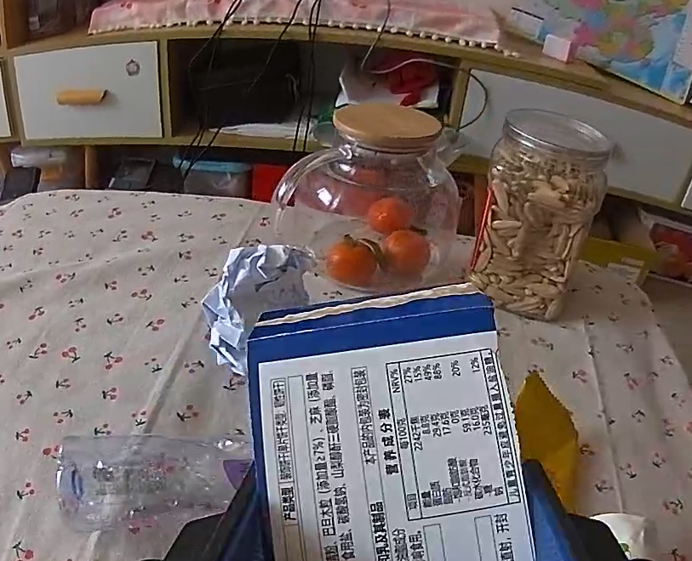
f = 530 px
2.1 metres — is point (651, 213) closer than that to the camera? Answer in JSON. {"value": true}
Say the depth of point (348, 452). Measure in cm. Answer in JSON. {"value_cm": 10.8}
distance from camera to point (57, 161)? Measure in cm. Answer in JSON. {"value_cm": 105.1}
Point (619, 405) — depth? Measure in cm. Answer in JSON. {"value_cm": 33.9}
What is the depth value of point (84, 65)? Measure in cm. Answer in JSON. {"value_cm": 89.6}
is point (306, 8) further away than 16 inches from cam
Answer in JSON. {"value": true}
